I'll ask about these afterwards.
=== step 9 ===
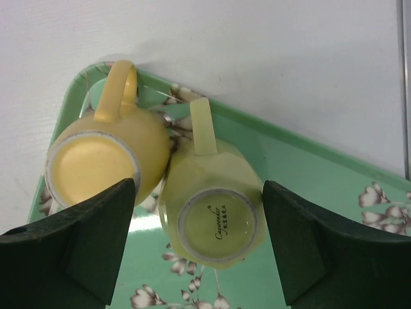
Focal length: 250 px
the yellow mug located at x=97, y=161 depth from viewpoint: 153 millimeters
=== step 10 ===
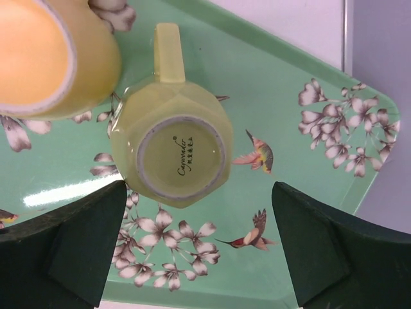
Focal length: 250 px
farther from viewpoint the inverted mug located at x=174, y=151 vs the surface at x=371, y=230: The inverted mug located at x=174, y=151
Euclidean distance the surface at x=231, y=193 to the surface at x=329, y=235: 197 millimeters
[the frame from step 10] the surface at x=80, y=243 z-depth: 93 millimeters
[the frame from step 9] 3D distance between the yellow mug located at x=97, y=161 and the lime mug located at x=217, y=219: 80 millimeters
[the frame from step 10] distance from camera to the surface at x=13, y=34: 107 millimeters
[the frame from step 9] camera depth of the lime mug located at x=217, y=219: 146 millimeters
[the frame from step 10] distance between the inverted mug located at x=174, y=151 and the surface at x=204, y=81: 123 millimeters
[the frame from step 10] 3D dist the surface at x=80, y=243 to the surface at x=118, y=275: 219 millimeters
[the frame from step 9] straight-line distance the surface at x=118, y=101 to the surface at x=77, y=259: 116 millimeters
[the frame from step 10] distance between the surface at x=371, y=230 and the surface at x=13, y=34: 155 millimeters
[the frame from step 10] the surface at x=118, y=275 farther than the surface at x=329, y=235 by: 197 millimeters
